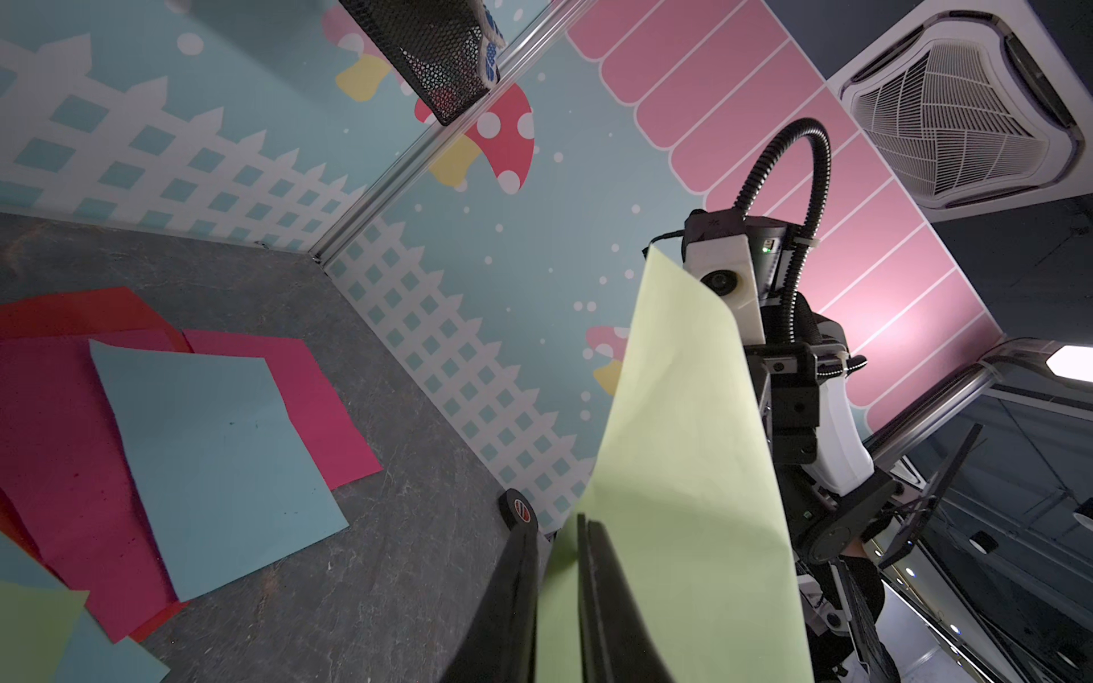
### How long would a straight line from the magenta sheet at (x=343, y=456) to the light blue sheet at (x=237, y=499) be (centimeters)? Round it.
Approximately 13 centimeters

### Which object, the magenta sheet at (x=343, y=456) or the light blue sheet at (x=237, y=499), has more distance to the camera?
The magenta sheet

